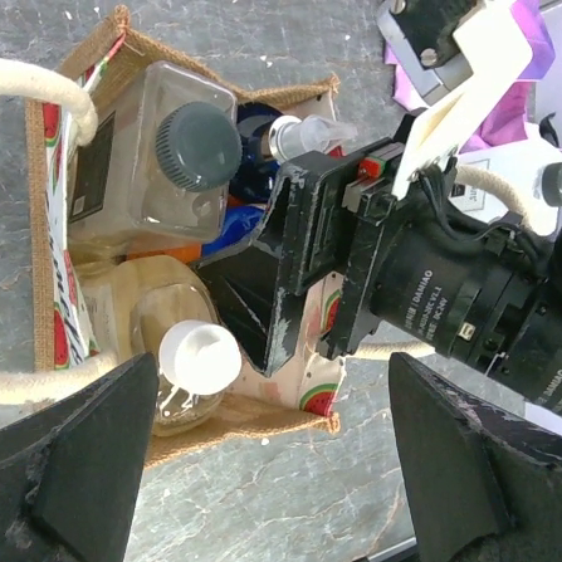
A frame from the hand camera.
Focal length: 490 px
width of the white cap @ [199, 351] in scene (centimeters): 3.6
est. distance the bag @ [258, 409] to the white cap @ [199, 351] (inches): 4.8
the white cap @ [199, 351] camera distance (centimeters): 20.1
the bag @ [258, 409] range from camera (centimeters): 31.2
